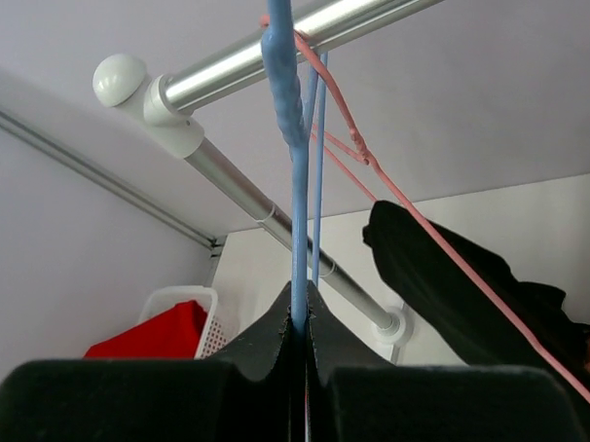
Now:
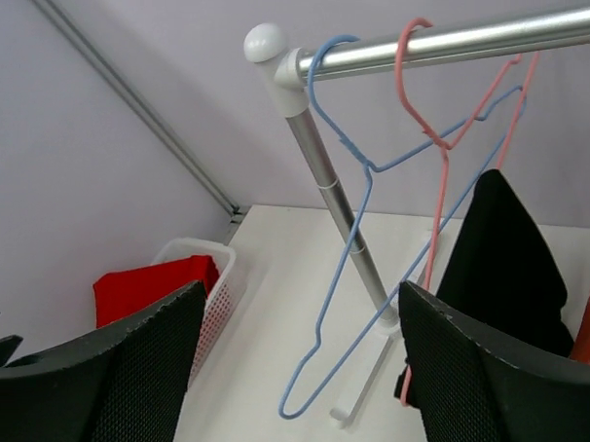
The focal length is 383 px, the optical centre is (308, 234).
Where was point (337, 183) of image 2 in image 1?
[275, 211]
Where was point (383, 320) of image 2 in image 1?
[382, 330]
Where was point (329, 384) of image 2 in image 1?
hidden
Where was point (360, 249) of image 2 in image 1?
[331, 269]
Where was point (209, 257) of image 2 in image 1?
[194, 301]
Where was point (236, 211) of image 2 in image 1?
[214, 244]
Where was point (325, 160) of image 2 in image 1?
[251, 190]
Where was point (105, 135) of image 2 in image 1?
[53, 204]
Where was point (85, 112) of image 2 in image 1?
[23, 186]
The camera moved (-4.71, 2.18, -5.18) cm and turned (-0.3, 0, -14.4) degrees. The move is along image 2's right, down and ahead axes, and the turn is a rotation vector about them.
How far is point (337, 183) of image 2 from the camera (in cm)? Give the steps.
In image 1: (275, 211)
Lens distortion: small
With the camera's turn undone = (275, 211) rotated by (0.3, 0, 14.4) degrees = (282, 202)
Disparity in x = 282 − 337 = -55 px
Pixels from centre = 282 − 308 = -26 px
Depth = (focal length × move right − pixels from centre × move ahead) / disparity = (383 × (-4.71) − (-26) × (-5.18)) / (-55) = (-1803.93 − 134.68) / (-55) = -1938.61 / (-55) = 35.2 cm
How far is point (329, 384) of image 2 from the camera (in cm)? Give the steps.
In image 1: hidden, so can't triangulate
Estimated depth ≈ 63.3 cm
